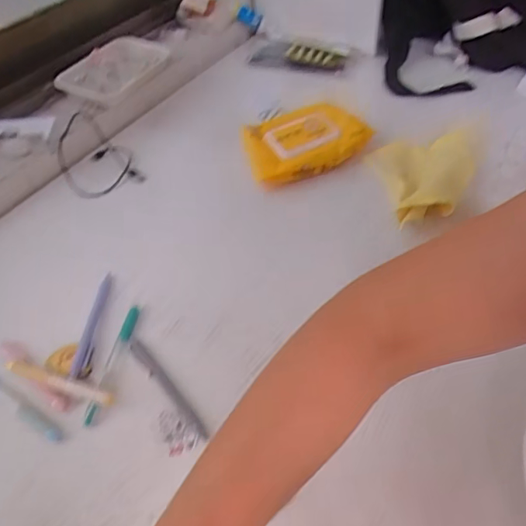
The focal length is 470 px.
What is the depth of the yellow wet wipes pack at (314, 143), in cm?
66.5
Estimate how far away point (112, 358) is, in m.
0.459
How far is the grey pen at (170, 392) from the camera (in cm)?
44.8
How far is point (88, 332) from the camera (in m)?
0.494
